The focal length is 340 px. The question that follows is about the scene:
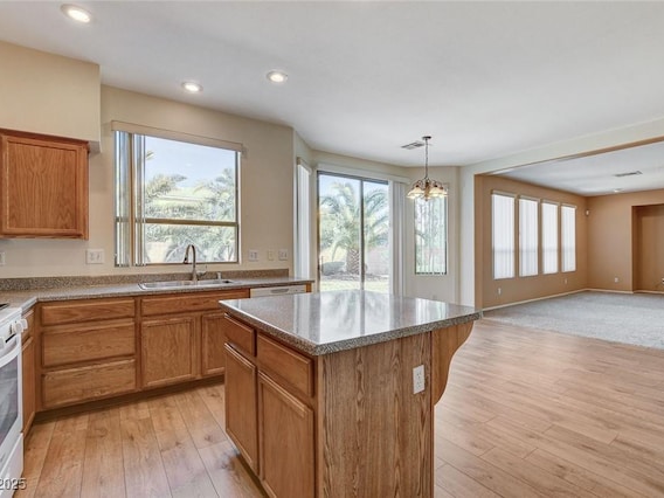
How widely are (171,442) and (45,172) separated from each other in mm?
2221

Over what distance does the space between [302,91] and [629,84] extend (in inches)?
118

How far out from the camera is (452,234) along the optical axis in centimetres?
631

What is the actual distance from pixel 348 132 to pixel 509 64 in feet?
6.82

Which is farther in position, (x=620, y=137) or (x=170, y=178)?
(x=620, y=137)

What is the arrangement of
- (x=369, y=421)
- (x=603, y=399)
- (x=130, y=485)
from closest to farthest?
(x=369, y=421)
(x=130, y=485)
(x=603, y=399)

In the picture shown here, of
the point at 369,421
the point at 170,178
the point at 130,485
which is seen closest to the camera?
the point at 369,421

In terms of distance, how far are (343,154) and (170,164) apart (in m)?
2.78

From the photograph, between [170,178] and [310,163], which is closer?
[170,178]

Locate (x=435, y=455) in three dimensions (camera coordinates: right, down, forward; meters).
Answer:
(0.63, 1.26, 2.10)

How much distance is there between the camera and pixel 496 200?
6728 millimetres

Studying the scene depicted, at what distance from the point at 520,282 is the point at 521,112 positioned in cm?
473

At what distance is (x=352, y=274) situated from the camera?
5.71 metres

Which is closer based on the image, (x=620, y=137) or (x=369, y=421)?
(x=369, y=421)

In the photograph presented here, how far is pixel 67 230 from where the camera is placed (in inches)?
108

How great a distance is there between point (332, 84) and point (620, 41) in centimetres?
218

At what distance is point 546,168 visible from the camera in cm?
625

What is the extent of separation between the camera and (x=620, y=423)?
2396 millimetres

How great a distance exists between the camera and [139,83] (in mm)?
3110

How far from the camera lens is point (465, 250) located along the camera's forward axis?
6.23 metres

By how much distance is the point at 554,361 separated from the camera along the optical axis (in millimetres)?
3690

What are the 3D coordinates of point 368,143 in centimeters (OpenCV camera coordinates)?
(53, -151, 491)

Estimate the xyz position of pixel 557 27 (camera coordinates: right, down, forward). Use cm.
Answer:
(152, -149, 231)
